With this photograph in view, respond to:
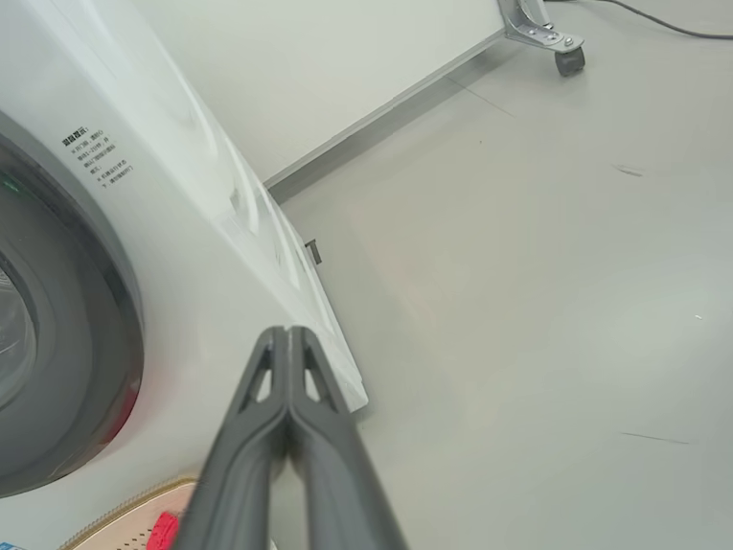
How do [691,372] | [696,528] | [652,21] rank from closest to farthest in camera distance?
[696,528] → [691,372] → [652,21]

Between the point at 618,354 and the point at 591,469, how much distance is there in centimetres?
13.2

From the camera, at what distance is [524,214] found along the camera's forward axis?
746mm

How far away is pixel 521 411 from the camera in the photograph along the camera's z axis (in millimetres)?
535

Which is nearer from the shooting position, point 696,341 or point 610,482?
point 610,482

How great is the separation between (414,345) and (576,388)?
0.652 feet

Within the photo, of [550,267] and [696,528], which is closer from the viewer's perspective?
[696,528]

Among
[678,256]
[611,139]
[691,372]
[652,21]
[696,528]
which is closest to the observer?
[696,528]

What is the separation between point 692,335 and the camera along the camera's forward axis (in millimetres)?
525

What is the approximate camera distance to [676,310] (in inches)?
21.66

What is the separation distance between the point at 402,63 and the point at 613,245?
51.5 cm

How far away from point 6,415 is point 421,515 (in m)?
0.422

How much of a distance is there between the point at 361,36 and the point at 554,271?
21.23 inches

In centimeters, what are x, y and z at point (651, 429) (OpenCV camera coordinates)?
(25.7, 14.3, 47.7)

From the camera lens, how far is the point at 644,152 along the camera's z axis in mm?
728

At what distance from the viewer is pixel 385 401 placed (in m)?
0.614

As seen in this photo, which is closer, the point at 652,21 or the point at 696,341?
the point at 696,341

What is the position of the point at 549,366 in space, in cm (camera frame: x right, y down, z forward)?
(19.7, 10.2, 56.3)

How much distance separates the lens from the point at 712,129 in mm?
701

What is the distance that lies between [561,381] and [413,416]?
0.163m

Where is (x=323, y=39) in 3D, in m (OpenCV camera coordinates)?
(-0.078, -0.422, 0.863)

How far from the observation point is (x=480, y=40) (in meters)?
0.945

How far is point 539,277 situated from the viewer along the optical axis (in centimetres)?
65.4
